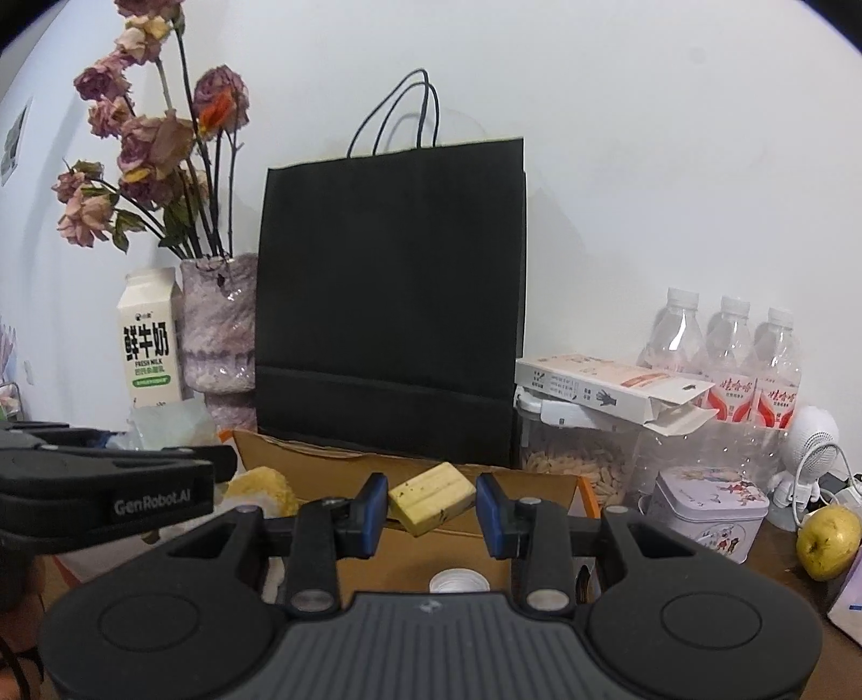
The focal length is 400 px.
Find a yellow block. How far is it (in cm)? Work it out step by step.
Location: (431, 497)
Opposite edges: (417, 474), (442, 525)
Size in the image = √((442 − 417)² + (525 − 474)²) = 57 px
Actual size ≈ 2.2 cm
Depth = focal length × actual size / size in the image = 400 × 2.2 / 57 = 15.4 cm
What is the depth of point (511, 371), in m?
0.297
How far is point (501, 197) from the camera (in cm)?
26.4
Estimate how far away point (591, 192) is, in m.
0.346
